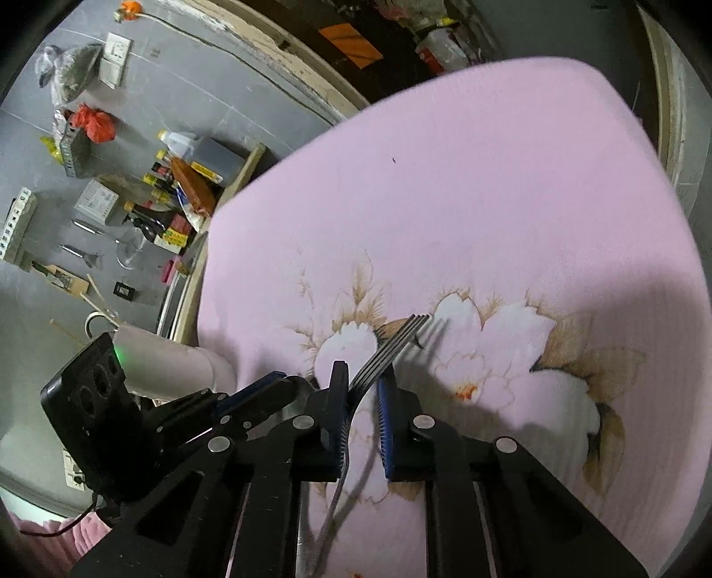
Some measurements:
[INFO] the spot at pixel [536, 354] range from camera (cm): 8
[INFO] 3D dist the spot at pixel [582, 228] to the spot at pixel [232, 316] (cm): 29
[INFO] the spot at pixel [582, 228] camera depth (cm): 8
